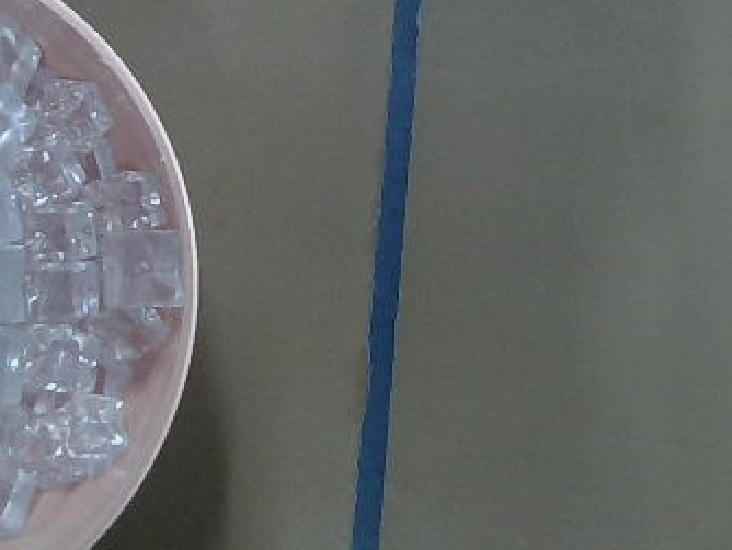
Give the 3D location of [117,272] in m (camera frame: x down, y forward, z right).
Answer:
(-0.001, 0.324, -0.080)

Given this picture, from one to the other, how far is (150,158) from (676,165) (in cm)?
19.4

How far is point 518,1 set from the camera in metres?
0.373

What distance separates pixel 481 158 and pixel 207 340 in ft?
0.401

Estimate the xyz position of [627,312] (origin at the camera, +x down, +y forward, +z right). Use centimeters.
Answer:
(1.3, 37.6, 9.6)

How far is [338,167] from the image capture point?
0.376 metres

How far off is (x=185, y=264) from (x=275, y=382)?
10.4 cm

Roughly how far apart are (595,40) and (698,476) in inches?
6.46

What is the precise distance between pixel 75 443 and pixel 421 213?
0.145 metres

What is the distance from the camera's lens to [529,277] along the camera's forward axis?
0.376m

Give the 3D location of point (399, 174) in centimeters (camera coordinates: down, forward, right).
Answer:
(-3.8, 37.6, 1.3)

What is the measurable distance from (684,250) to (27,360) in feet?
0.766

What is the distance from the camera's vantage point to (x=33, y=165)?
32.0 centimetres

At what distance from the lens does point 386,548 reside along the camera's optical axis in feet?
1.245

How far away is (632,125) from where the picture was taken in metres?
0.374

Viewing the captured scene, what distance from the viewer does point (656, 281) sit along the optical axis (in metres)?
0.375

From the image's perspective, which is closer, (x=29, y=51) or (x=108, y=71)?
(x=108, y=71)

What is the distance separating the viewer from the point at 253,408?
1.243 ft

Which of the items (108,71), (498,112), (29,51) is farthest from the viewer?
(498,112)

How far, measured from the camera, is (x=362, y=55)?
14.75 inches

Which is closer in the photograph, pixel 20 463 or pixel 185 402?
pixel 20 463

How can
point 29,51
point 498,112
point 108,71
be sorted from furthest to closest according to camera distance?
point 498,112 → point 29,51 → point 108,71
